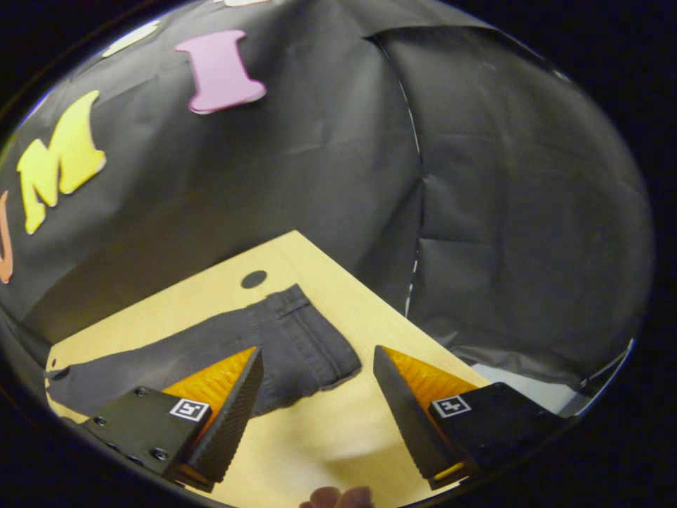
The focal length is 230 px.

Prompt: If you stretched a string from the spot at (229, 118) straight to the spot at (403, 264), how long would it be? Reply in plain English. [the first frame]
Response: The distance from the spot at (229, 118) to the spot at (403, 264) is 62.3 centimetres.

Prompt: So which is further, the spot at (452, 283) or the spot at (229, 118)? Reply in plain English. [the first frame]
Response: In terms of distance to the camera, between the spot at (452, 283) and the spot at (229, 118) the larger belongs to the spot at (452, 283).

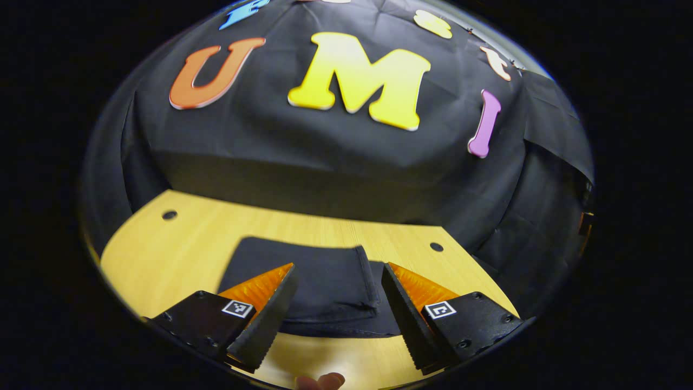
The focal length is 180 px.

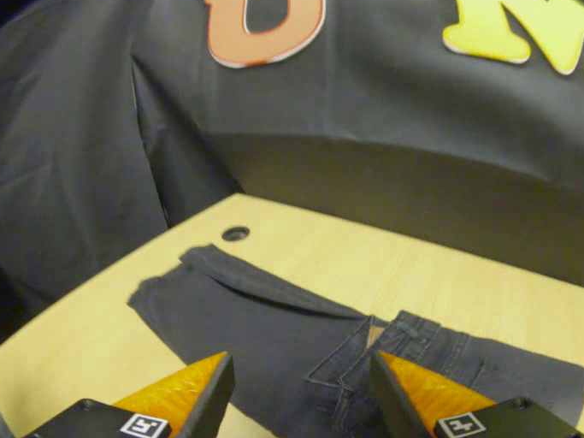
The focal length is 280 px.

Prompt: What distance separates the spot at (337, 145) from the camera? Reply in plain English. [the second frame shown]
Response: The z-distance from the camera to the spot at (337, 145) is 37.1 centimetres.

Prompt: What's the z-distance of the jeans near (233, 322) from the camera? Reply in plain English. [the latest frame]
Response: Relative to the camera, the jeans near (233, 322) sit at a depth of 29.4 centimetres.

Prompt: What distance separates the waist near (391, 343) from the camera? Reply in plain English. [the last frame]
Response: The waist near (391, 343) has a depth from the camera of 22.8 centimetres.

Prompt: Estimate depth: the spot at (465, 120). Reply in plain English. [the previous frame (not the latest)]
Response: The depth of the spot at (465, 120) is 36.8 centimetres.

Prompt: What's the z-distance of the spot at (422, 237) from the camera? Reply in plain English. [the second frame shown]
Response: The spot at (422, 237) lies at roughly 50.4 centimetres from the camera.

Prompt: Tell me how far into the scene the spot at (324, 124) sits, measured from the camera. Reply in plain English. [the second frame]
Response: The spot at (324, 124) sits 34.7 centimetres from the camera.

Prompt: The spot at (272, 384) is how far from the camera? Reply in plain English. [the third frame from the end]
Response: The spot at (272, 384) sits 16.4 centimetres from the camera.

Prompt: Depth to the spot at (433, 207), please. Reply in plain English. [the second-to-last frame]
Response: Looking through the camera, the spot at (433, 207) is about 51.3 centimetres away.

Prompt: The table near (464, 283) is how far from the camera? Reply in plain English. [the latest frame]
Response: The image puts the table near (464, 283) at a depth of 33.2 centimetres.

